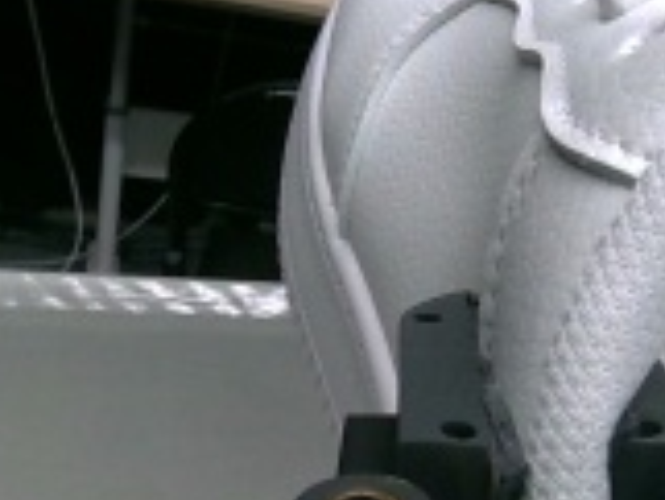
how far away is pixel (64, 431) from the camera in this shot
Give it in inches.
approx. 10.4 in
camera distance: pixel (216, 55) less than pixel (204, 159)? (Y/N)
N
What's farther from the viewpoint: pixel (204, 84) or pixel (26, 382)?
pixel (204, 84)
